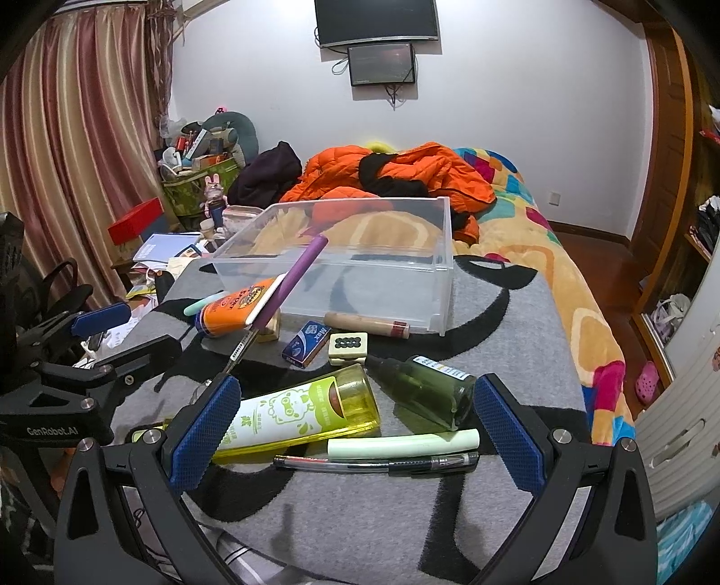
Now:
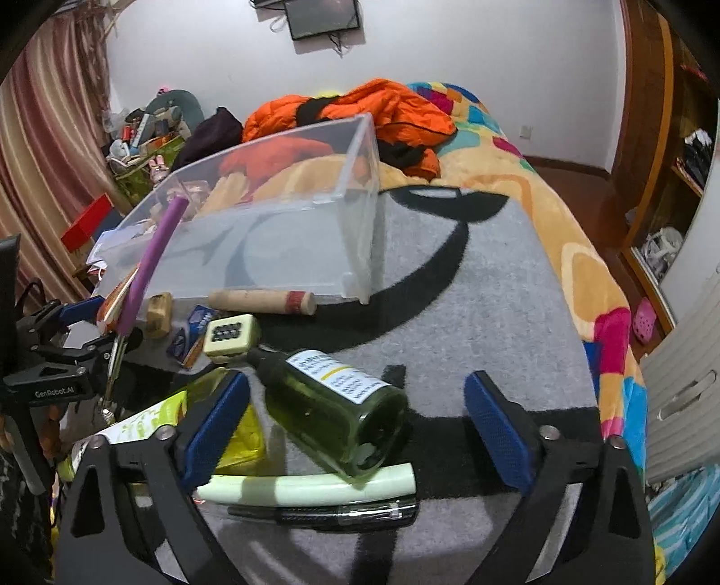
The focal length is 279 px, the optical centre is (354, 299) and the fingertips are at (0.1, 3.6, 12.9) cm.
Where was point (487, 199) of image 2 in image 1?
[522, 271]
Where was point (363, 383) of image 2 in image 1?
[460, 372]
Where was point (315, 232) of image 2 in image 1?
[410, 284]
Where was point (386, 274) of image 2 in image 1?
[455, 318]
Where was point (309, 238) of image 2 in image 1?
[403, 288]
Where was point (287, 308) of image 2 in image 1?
[392, 333]
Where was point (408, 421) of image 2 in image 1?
[472, 407]
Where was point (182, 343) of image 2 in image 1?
[299, 347]
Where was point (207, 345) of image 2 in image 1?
[331, 350]
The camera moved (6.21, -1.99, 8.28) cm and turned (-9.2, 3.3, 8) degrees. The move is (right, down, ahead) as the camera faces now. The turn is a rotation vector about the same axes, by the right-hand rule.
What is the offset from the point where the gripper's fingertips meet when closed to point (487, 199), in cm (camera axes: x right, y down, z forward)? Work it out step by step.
Match in image 1: (522, 271)
Lens distortion: too large to triangulate
Depth by eye ≈ 22.0 cm
Right of the camera ≈ 12.0 cm
Down from the camera ≈ -9.0 cm
From the fingertips = (right, down, depth) - fingertips = (12.0, -9.0, 22.0) - (0.1, 3.6, 12.9) = (11.9, -12.6, 9.1) cm
Is that point where the fingertips would close? no
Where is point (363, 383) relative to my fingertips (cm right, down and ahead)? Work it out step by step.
Match in image 1: (460, 372)
Lens distortion: too large to triangulate
Depth by eye ≈ 10.0 cm
Right of the camera = (x - centre x) · depth / focal length = (363 - 354) · 10.0 / 279 = 0.3 cm
Down from the camera = (y - centre y) · depth / focal length = (383 - 299) · 10.0 / 279 = 3.0 cm
From the fingertips = (right, down, depth) - fingertips = (0.3, 3.0, 10.0) - (0.1, 3.6, 12.9) = (0.2, -0.6, -2.9) cm
Is that point where the fingertips would close? maybe
